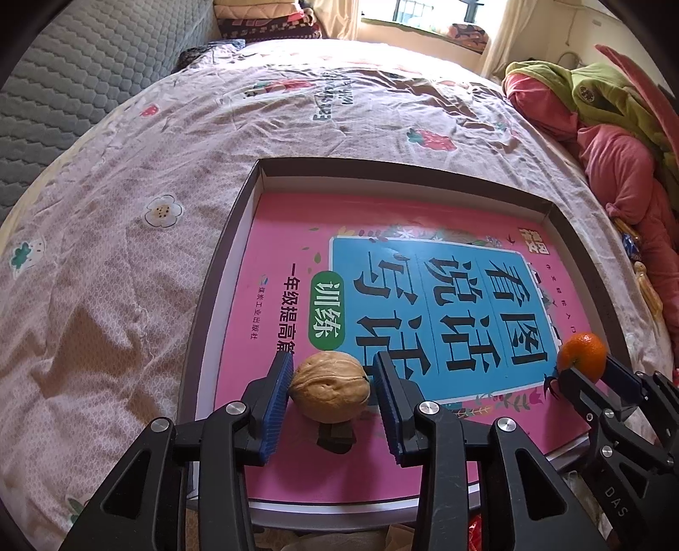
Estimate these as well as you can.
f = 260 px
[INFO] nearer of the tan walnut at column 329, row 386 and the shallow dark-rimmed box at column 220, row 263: tan walnut
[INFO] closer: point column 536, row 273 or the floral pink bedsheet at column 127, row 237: floral pink bedsheet at column 127, row 237
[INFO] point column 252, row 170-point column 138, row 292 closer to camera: point column 138, row 292
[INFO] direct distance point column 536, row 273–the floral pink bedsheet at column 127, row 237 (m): 0.334
